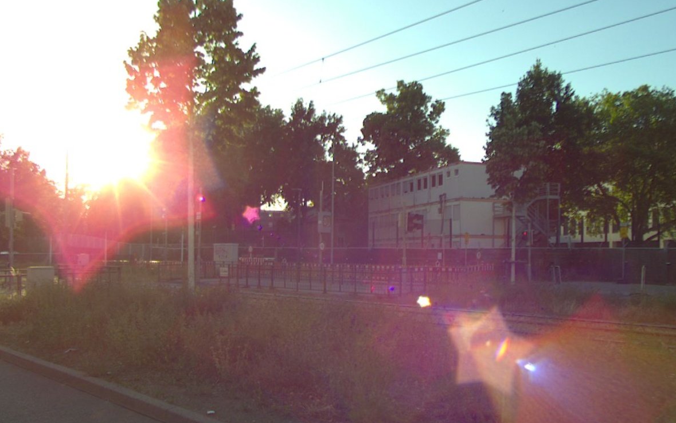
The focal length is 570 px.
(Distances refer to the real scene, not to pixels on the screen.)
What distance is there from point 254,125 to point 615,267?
109 ft

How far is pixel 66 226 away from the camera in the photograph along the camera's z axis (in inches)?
1721

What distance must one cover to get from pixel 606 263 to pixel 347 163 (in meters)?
24.5

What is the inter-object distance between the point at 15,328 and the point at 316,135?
4773 cm

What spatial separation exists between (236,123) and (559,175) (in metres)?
47.8

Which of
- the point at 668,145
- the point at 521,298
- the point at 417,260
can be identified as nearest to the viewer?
the point at 521,298

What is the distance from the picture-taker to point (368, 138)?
235 feet

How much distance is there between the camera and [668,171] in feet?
184

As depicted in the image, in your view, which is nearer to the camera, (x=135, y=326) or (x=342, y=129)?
(x=135, y=326)

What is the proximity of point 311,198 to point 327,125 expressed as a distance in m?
9.85

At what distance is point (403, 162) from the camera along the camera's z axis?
221ft

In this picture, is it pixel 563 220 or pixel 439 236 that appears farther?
pixel 563 220

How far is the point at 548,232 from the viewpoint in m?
44.8

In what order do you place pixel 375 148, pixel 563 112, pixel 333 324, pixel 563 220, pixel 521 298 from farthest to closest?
pixel 375 148 → pixel 563 220 → pixel 563 112 → pixel 521 298 → pixel 333 324

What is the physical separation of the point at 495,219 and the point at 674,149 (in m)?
23.3

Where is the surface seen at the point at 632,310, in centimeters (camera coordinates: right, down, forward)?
(780, 259, 1580)

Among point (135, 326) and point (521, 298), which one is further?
point (521, 298)

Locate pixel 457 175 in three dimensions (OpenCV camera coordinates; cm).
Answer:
(934, -275, 4627)

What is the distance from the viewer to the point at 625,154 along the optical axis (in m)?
56.3

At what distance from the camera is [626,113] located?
60308 mm

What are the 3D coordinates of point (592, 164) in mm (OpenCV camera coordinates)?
(23132, -4115, 54580)

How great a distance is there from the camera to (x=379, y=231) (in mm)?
58324

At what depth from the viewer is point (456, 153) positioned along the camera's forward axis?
234 ft
